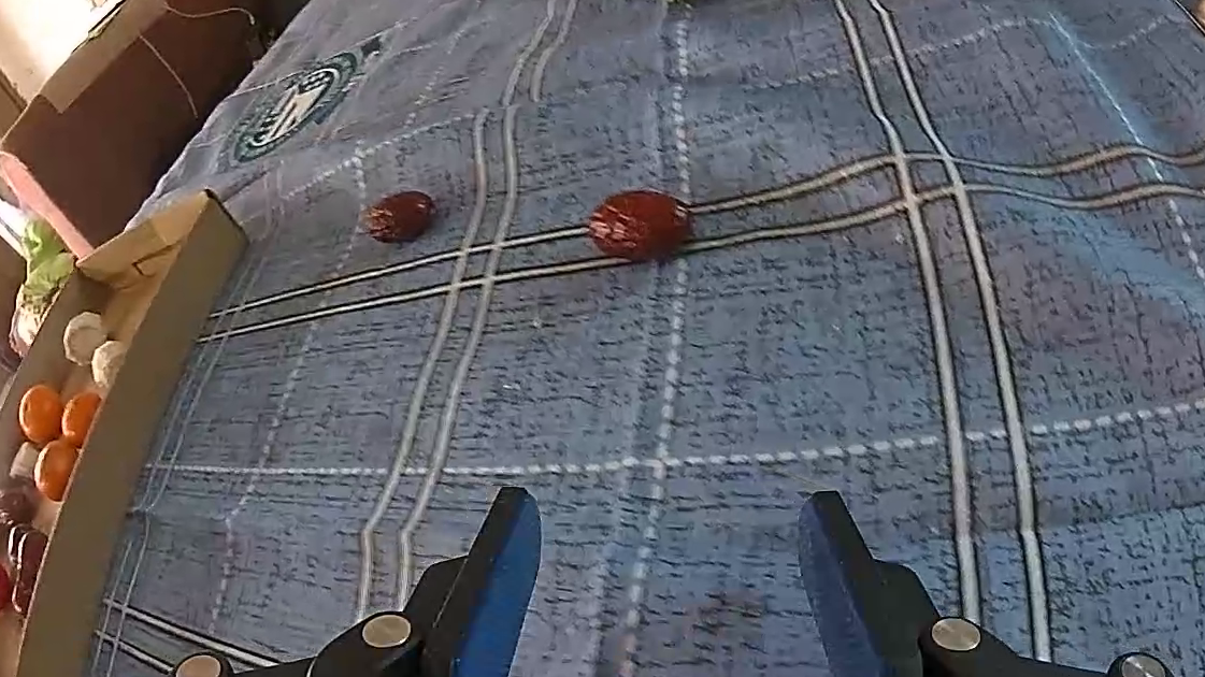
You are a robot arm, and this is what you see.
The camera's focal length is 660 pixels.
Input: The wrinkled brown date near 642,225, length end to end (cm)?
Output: 3.2 cm.
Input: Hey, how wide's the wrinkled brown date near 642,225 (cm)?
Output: 2.2 cm.
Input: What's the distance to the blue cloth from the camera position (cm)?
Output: 15.0 cm.
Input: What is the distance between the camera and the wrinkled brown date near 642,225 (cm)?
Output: 19.4 cm.
